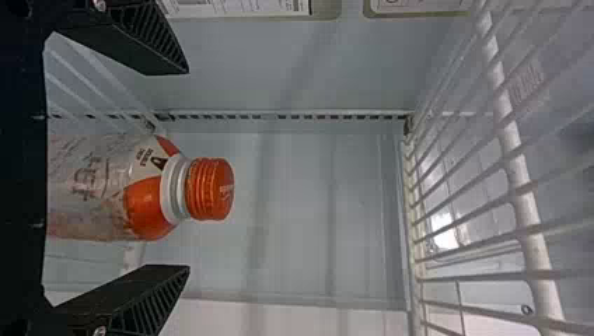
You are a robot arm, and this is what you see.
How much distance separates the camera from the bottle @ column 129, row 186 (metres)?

0.160 m from the camera.

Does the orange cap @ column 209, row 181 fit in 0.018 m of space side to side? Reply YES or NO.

NO.

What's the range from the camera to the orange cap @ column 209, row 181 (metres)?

Maybe 0.170 m.

